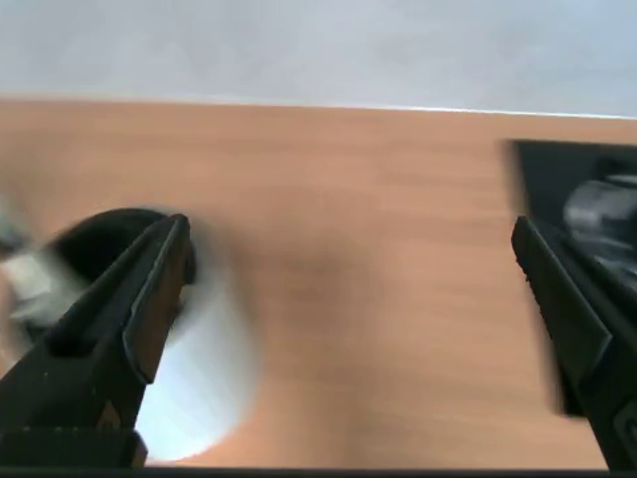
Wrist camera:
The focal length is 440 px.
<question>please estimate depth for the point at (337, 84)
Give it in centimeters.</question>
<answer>72.3</answer>
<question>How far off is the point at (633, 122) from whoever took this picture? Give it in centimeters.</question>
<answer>69.8</answer>
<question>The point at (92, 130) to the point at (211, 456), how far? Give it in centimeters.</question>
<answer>69.9</answer>
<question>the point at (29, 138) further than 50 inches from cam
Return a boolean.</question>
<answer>False</answer>
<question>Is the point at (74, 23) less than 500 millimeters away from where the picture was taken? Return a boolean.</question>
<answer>False</answer>
